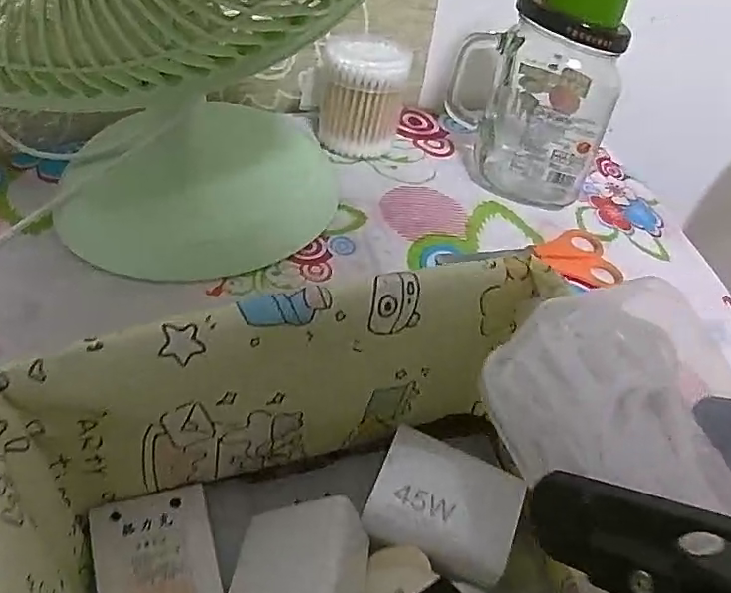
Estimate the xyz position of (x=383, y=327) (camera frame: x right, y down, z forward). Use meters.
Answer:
(0.006, 0.010, 0.193)

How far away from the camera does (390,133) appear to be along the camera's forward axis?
42.4 centimetres

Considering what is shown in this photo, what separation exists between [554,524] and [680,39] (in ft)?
1.964

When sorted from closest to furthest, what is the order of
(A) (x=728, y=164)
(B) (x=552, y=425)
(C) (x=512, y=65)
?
1. (B) (x=552, y=425)
2. (C) (x=512, y=65)
3. (A) (x=728, y=164)

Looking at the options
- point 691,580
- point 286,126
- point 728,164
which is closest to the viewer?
point 691,580

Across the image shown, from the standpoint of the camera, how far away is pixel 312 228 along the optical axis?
35.2 centimetres

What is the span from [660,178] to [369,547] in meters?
0.641

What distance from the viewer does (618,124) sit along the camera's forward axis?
592mm

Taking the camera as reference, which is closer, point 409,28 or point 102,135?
point 102,135

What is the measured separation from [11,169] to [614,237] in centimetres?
42.2

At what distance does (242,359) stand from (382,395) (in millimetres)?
60

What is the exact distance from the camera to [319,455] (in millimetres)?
227

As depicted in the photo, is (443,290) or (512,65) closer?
(443,290)

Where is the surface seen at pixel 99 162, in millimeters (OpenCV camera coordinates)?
(-156, -90, 347)

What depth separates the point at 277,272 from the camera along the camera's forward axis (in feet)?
1.076

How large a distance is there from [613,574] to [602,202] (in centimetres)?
39.9

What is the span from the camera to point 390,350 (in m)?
0.202

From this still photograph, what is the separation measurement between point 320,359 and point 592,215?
310 millimetres

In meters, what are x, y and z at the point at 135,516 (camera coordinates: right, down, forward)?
(-0.080, 0.075, 0.192)

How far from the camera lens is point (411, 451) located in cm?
22.0

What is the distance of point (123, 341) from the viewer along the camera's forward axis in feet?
0.527

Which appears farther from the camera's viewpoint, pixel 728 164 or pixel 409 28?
pixel 728 164

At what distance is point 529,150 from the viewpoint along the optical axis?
38.4cm
